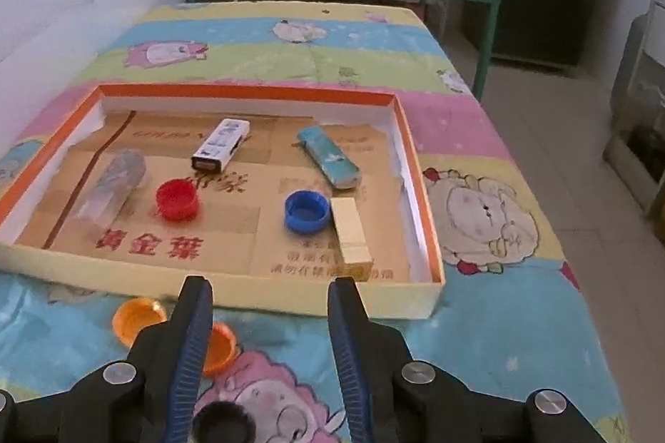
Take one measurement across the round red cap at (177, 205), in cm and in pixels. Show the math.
Real size ≈ 3.4 cm
Endpoints: (177, 177), (177, 223)
Size in the image = 223 − 177 = 46 px
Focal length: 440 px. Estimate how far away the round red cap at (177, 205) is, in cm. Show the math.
Depth = focal length × real size ÷ size in the image = 440 × 3.4 ÷ 46 = 32.5 cm
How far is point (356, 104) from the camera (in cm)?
40.8
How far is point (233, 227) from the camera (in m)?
0.30
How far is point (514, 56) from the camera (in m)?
1.90
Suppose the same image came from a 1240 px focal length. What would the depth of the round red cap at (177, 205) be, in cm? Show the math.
Depth = focal length × real size ÷ size in the image = 1240 × 3.4 ÷ 46 = 91.7 cm
